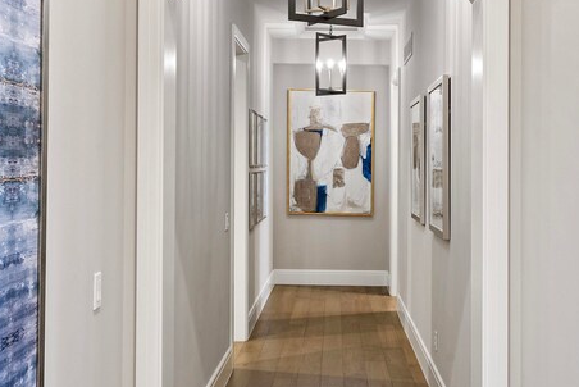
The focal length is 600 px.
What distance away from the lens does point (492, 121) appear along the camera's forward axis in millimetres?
1946

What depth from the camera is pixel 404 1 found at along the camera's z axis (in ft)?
17.2

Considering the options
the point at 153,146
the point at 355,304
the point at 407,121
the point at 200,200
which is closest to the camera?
the point at 153,146

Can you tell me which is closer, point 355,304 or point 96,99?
point 96,99

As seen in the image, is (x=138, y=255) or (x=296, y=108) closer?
(x=138, y=255)

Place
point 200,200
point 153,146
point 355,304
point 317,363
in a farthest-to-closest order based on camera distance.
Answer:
point 355,304
point 317,363
point 200,200
point 153,146

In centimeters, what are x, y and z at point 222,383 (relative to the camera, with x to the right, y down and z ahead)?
(-41, 116, 374)

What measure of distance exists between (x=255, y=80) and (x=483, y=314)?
3762mm

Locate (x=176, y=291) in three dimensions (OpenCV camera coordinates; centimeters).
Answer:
(-49, 42, 266)

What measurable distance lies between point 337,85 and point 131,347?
398 cm

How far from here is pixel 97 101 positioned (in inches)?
68.7

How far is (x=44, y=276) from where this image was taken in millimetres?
1391

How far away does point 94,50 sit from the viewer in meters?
1.71

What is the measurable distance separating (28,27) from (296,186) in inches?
225

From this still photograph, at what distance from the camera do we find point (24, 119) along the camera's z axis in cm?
129

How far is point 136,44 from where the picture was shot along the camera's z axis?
2000 mm

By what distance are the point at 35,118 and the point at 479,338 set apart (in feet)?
4.95

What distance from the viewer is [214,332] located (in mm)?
3575

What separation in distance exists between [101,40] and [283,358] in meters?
3.08

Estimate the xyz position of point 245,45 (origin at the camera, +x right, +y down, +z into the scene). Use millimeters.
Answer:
(-338, -1139, 4626)

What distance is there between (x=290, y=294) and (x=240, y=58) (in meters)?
2.82

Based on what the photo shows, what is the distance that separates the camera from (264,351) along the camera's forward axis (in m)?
4.51

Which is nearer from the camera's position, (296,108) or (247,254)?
(247,254)
